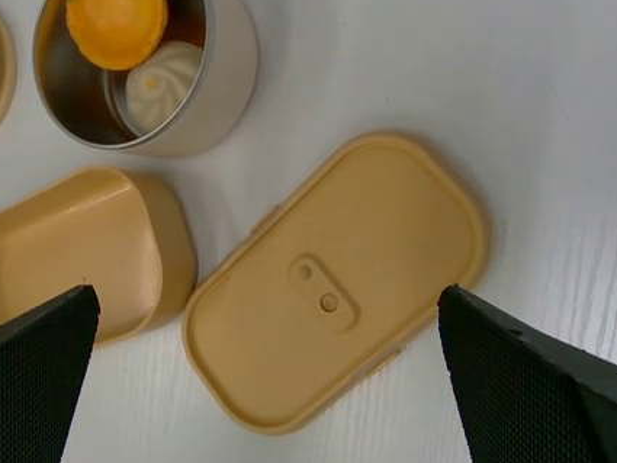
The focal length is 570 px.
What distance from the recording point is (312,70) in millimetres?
318

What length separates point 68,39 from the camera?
31.7 cm

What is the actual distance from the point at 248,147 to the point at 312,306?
0.328ft

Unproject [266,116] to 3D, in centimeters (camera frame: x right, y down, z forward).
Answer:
(-2.5, -6.7, 32.9)

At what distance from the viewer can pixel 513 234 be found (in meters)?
0.28

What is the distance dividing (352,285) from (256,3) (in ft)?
0.57

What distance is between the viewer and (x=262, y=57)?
329 mm

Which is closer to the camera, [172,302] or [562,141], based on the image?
[562,141]

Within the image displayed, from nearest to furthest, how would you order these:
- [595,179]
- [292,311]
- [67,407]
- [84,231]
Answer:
[67,407]
[595,179]
[292,311]
[84,231]

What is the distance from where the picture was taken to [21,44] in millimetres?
394

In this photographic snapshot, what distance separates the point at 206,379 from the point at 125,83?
0.18 meters

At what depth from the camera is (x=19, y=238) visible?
0.39m

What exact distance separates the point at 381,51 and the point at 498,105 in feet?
0.22

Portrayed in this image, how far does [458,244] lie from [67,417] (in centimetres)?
20.7

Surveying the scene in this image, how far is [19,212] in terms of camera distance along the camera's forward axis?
1.199 ft

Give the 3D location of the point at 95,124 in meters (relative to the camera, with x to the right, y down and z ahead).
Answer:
(-0.123, -0.062, 0.321)

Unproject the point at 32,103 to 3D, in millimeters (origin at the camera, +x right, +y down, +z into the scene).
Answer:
(-196, -91, 391)

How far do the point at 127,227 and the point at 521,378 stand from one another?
0.30 meters

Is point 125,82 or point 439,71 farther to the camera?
point 125,82

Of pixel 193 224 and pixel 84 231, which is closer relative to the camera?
pixel 193 224

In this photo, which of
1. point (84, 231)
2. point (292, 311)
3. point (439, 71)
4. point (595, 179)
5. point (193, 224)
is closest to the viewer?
point (595, 179)

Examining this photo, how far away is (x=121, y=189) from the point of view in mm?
355

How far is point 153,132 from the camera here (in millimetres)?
278
